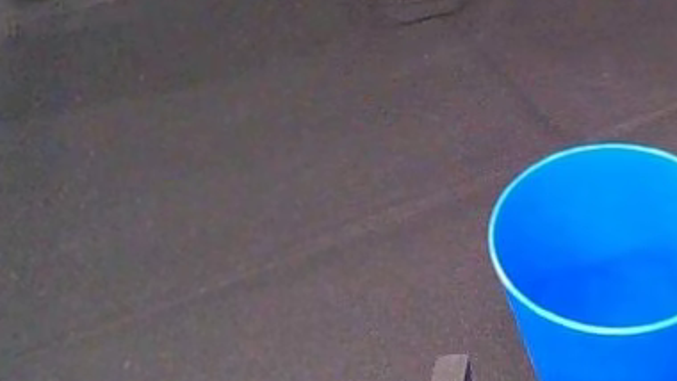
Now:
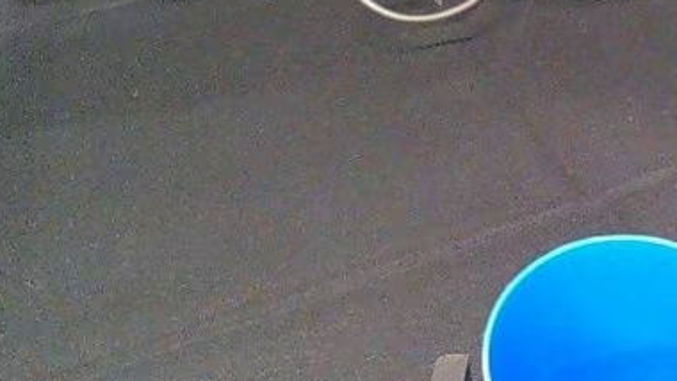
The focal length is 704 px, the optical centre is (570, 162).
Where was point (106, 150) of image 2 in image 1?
[119, 127]
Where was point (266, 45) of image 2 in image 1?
[261, 27]
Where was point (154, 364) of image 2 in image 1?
[186, 305]
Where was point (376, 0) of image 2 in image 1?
out of view
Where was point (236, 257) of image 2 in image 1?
[251, 212]
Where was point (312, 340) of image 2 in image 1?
[328, 277]
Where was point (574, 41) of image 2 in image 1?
[550, 10]
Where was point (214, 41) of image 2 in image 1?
[211, 26]
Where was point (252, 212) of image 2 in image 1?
[262, 173]
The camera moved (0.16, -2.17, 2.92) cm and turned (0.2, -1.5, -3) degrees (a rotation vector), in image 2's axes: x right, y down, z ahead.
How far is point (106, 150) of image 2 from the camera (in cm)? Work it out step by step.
Same point in image 1: (119, 127)
Lens distortion: small
With the camera's turn undone = (119, 127) rotated by (-0.2, 1.5, 3) degrees = (147, 107)
Disparity in y = 107 - 150 = -43 px
Pixels from centre = 107 - 162 = -55 px
Depth = (focal length * move down - pixels from centre * move ahead) / disparity = (704 * (-2.17) - (-55) * 2.92) / (-43) = (-1527.68 - (-160.6)) / (-43) = -1367.08 / (-43) = 31.8 cm
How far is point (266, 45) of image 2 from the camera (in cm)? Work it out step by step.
Same point in image 1: (261, 27)
Lens distortion: small
With the camera's turn undone = (261, 27) rotated by (-0.2, 1.5, 3) degrees = (290, 16)
Disparity in y = 16 - 45 = -29 px
Pixels from centre = 16 - 162 = -146 px
Depth = (focal length * move down - pixels from centre * move ahead) / disparity = (704 * (-2.17) - (-146) * 2.92) / (-29) = (-1527.68 - (-426.32)) / (-29) = -1101.36 / (-29) = 38.0 cm
